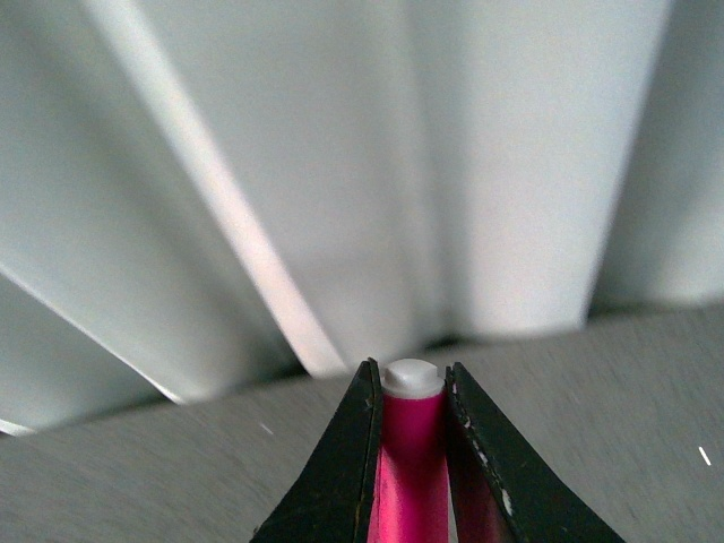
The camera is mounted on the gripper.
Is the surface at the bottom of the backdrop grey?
Yes, the surface there is grey.
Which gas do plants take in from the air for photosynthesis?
Carbon dioxide
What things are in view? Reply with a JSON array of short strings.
["black gripper fingers", "pink cylindrical object with a pale tip", "grey surface", "pale folded or ridged backdrop"]
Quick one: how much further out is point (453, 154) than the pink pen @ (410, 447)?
Approximately 7.1 inches.
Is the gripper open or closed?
The gripper is closed around an object.
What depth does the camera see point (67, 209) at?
Approximately 9.8 inches.
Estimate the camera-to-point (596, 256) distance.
Approximately 12.1 inches.
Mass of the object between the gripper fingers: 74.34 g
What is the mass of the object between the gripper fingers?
74.34 g
